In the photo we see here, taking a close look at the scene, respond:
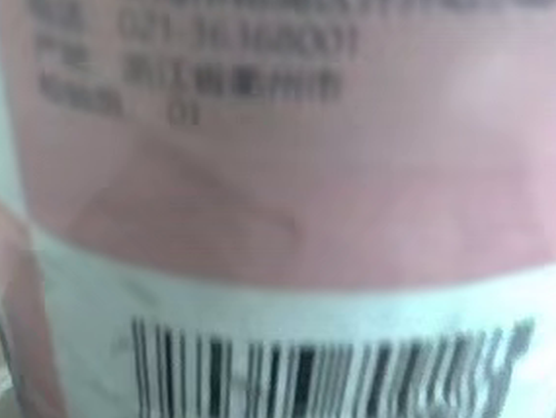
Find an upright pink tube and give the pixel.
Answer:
(285, 67)

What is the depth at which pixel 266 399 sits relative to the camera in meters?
0.053

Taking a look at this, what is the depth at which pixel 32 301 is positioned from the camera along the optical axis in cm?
5.4

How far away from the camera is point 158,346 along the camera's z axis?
5.2cm

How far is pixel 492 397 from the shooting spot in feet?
0.184

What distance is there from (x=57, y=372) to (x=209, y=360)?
13 mm

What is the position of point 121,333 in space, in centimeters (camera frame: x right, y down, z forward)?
(-1.1, 0.9, 5.3)

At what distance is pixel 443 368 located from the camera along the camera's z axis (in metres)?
0.053

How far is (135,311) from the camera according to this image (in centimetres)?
5.1

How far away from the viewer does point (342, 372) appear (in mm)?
52

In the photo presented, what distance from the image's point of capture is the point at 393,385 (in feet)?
0.175

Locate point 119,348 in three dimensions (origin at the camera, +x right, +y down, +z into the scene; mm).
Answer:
(-11, 10, 53)
